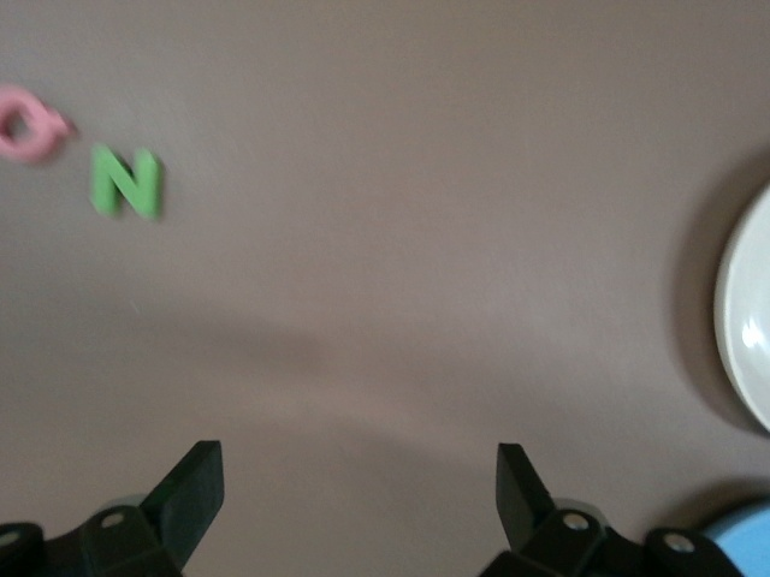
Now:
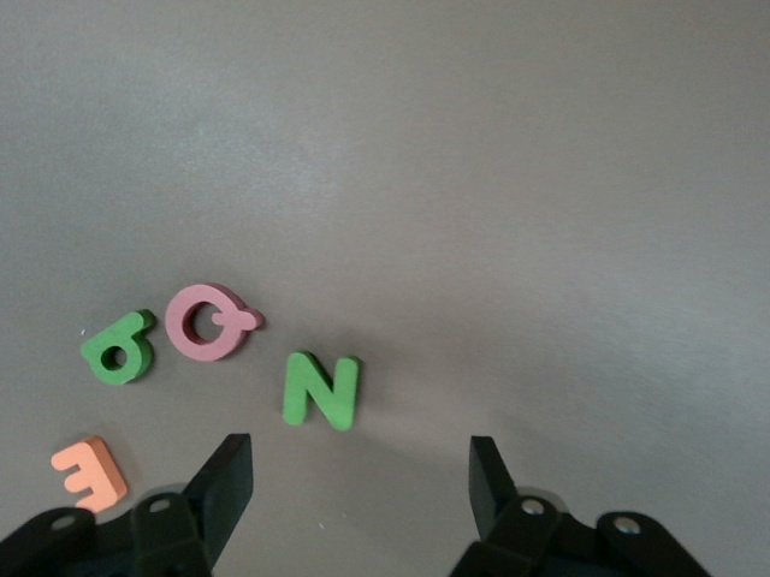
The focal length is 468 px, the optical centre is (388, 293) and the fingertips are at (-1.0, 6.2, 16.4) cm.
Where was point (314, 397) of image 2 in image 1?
[121, 190]
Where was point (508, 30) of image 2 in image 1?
out of view
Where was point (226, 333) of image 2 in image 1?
[38, 135]
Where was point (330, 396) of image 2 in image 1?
[135, 189]
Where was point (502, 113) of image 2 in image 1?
out of view
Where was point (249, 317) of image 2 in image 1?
[59, 122]
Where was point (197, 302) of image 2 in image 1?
[11, 107]
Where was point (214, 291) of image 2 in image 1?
[25, 97]
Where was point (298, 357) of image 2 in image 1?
[105, 157]
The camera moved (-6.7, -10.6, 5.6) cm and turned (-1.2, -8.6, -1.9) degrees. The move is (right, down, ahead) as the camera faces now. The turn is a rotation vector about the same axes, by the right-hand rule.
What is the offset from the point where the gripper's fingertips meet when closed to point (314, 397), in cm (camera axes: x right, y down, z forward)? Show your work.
In image 1: (121, 190)
Lens distortion: small
Without the rotation = (121, 190) rotated by (1.2, 8.6, 1.9) degrees = (210, 180)
Parallax in y = 180 - 397 = -217 px
Pixels from centre = 180 - 293 = -113 px
Depth = (focal length * move down - pixels from centre * move ahead) / parallax = (468 * (-10.6) - (-113) * 5.6) / (-217) = (-4960.8 - (-632.8)) / (-217) = -4328 / (-217) = 19.9 cm
Right of the camera = (x - centre x) * depth / focal length = (314 - 388) * 19.9 / 468 = -3.1 cm
Down from the camera = (y - centre y) * depth / focal length = (397 - 293) * 19.9 / 468 = 4.4 cm
Offset = (right, down, depth) - fingertips = (-3.1, 4.4, 19.9) - (-1.0, 6.2, 16.4) = (-2.1, -1.8, 3.5) cm
Between the fingers? no
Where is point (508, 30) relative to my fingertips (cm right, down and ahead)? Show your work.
In image 1: out of view, so can't triangulate
Depth: about 18.8 cm
Right of the camera: about 4.9 cm
Down from the camera: about -10.7 cm
Offset = (right, down, depth) - fingertips = (4.9, -10.7, 18.8) - (-1.0, 6.2, 16.4) = (5.9, -16.9, 2.4) cm
Between the fingers? no
